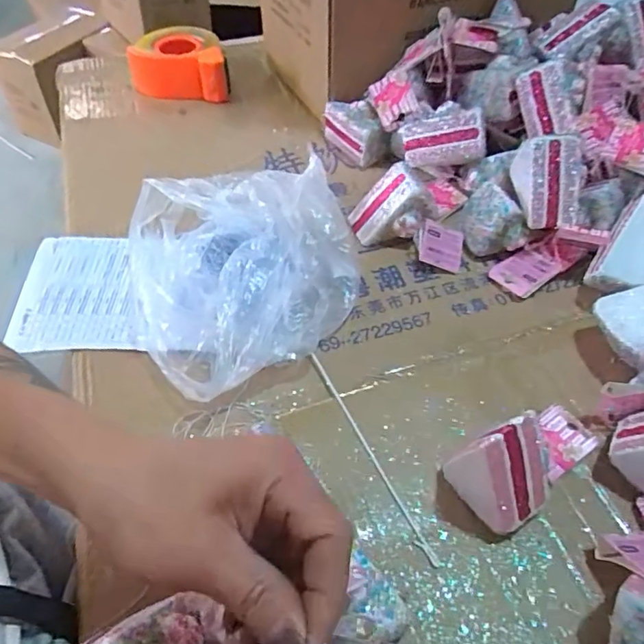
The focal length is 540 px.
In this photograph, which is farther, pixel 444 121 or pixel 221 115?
pixel 221 115

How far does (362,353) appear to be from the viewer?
505 mm

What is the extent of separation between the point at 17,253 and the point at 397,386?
1981 mm

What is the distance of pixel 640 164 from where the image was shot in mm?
537

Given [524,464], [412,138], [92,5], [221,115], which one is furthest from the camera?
[92,5]

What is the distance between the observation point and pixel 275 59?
816 millimetres

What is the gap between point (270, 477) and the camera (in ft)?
0.783

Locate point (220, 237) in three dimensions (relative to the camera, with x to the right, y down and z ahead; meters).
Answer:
(-0.100, -0.084, 0.533)

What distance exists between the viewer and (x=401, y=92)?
626mm

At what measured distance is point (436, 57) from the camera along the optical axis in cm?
62.1

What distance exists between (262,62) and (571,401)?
662 mm

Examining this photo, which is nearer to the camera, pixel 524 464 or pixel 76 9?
pixel 524 464

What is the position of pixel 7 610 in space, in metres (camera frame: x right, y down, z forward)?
(-0.192, 0.177, 0.329)

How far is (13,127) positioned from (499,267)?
1988mm

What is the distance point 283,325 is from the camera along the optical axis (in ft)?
1.550

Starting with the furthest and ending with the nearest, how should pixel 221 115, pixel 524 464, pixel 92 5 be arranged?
pixel 92 5 → pixel 221 115 → pixel 524 464

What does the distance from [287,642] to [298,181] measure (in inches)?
17.54

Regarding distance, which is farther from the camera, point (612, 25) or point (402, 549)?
point (612, 25)

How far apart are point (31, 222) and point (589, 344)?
79.89 inches

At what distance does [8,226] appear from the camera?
2.009 metres

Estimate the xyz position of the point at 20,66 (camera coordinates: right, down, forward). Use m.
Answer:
(-0.961, -0.814, 1.715)

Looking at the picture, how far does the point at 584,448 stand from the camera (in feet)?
1.397

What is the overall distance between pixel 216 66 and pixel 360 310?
428 millimetres
